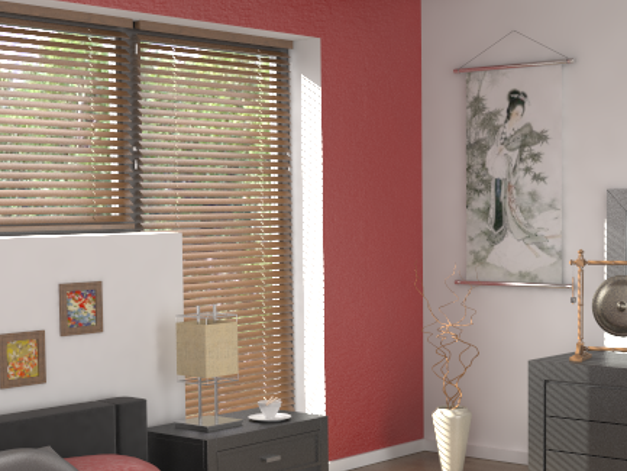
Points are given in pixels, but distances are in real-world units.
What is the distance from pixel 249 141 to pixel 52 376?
1677mm

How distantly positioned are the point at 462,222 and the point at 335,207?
0.76m

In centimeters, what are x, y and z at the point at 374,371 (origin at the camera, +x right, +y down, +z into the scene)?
(31, 69, 648)

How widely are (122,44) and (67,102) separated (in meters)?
0.35

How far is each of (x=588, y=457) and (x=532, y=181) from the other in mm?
1466

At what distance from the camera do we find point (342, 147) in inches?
247

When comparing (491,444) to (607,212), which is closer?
(607,212)

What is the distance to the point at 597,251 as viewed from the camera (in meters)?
6.09

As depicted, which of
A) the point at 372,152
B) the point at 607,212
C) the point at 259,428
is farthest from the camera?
the point at 372,152

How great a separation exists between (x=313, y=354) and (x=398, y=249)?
0.78 m

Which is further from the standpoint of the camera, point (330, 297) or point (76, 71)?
point (330, 297)

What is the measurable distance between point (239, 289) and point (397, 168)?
1.14 meters

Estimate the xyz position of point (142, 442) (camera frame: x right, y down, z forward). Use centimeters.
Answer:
(-66, 80, 496)

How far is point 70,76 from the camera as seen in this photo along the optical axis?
5.36m

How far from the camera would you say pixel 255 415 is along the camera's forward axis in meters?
5.38

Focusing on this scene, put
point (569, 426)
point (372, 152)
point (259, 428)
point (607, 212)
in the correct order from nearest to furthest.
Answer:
point (259, 428) < point (569, 426) < point (607, 212) < point (372, 152)

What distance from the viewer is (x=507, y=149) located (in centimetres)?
639

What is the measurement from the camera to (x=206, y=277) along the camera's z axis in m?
5.86

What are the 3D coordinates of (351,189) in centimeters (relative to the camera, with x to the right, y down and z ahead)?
(19, -23, 634)

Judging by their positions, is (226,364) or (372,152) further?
(372,152)

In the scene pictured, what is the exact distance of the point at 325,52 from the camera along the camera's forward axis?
20.3 ft

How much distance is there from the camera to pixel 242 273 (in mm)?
6050

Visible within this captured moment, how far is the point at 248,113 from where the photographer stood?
614cm
